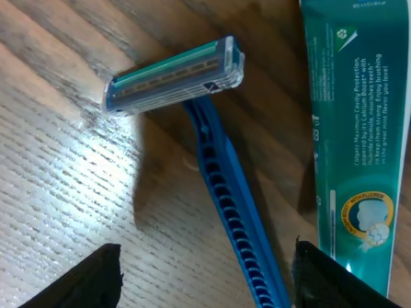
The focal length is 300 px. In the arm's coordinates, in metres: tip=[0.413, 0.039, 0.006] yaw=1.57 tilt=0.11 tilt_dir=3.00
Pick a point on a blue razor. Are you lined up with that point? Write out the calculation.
Blue razor: pixel (219, 174)
Spot straight below the gripper: (197, 229)
Gap right in the picture ≈ 0.007 m
Gap up in the picture ≈ 0.027 m
Picture right, in the arm's axes = (cos(yaw), sin(yaw)) = (cos(1.57), sin(1.57)) = (0.001, 1.000)
Picture up, in the arm's axes = (-sin(yaw), cos(yaw)) = (-1.000, 0.001)
Move = gap right × picture right + gap up × picture up = 0.007 × (0.001, 1.000) + 0.027 × (-1.000, 0.001) = (-0.027, 0.007) m
New position = tip + move = (0.413, 0.039) + (-0.027, 0.007) = (0.386, 0.046) m
Length of the move = √((-0.027)² + 0.007²) = 0.028 m
Lined up (within 0.02 m)? 0.028 ≥ 0.02, so no
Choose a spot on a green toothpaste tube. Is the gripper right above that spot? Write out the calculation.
Green toothpaste tube: pixel (359, 124)
Spot straight below the gripper: (197, 229)
Gap right in the picture ≈ 0.045 m
Gap up in the picture ≈ 0.045 m
Picture right, in the arm's axes = (cos(yaw), sin(yaw)) = (cos(1.57), sin(1.57)) = (0.001, 1.000)
Picture up, in the arm's axes = (-sin(yaw), cos(yaw)) = (-1.000, 0.001)
Move = gap right × picture right + gap up × picture up = 0.045 × (0.001, 1.000) + 0.045 × (-1.000, 0.001) = (-0.045, 0.045) m
New position = tip + move = (0.413, 0.039) + (-0.045, 0.045) = (0.368, 0.084) m
Length of the move = √((-0.045)² + 0.045²) = 0.064 m
Lined up (within 0.02 m)? 0.064 ≥ 0.02, so no
